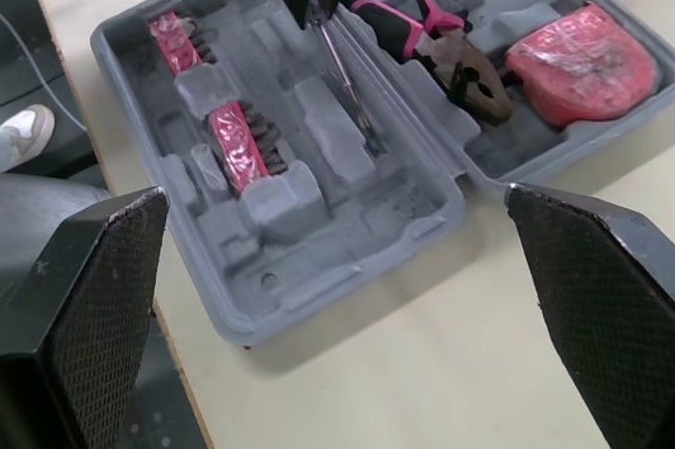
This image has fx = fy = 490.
**Question:** Does the pink tape measure at <580, 66> fit in 3 inches of space side to side? True or false?
**Answer:** True.

